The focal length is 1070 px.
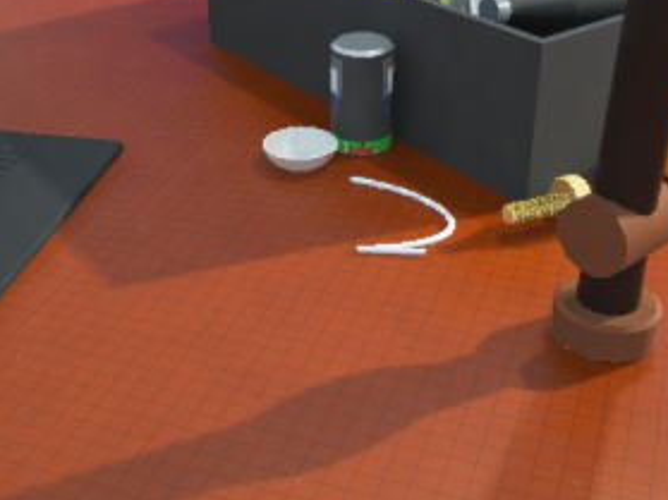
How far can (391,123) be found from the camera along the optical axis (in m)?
1.183

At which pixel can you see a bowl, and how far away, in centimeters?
(300, 147), 118.2 centimeters

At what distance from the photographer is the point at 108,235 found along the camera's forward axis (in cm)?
102.9

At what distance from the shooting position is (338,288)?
3.129 feet

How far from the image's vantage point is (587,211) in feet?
2.687

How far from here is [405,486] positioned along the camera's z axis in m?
0.746

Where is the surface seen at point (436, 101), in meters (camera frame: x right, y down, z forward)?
(0.107, -0.156, 1.138)

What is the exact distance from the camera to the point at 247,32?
1.399 meters

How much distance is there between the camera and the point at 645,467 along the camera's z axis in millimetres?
767

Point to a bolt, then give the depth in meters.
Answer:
[547,204], 1.026 meters

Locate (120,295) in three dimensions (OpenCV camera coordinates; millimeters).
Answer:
(-189, 40, 940)

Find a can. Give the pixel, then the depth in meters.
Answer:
[362, 92], 1.133 meters

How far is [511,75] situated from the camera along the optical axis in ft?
3.406
